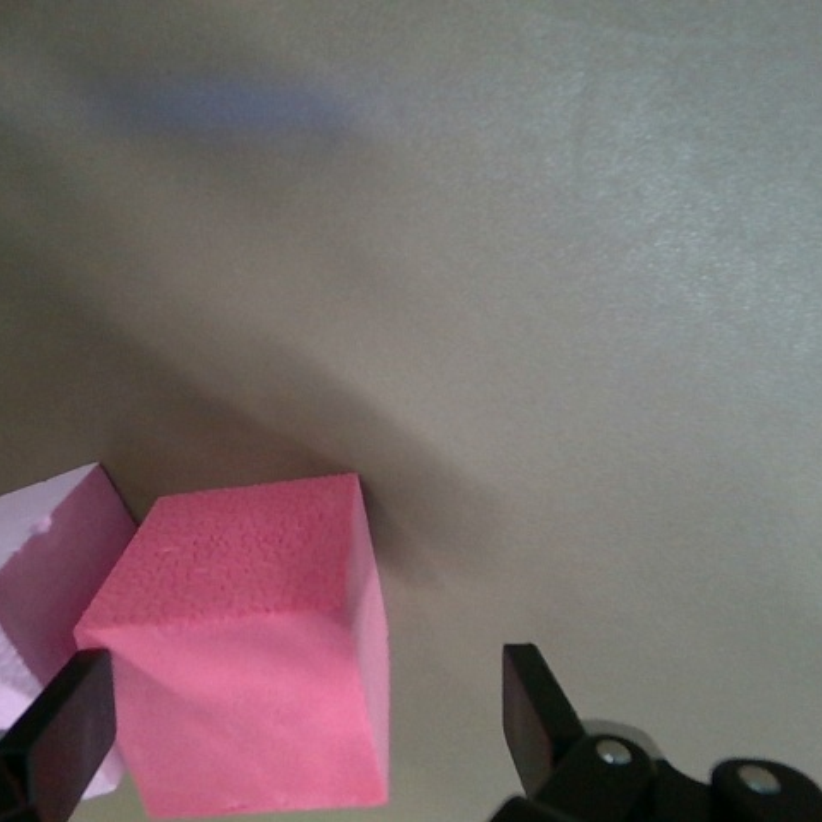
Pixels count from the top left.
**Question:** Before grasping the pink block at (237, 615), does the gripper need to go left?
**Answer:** yes

